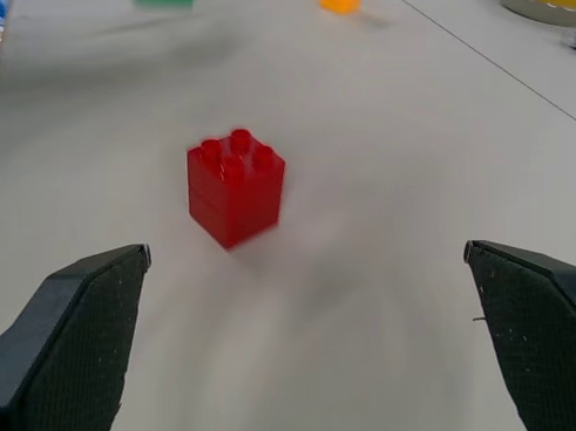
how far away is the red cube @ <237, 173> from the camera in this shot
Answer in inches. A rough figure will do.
7
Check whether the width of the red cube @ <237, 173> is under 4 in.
Yes.
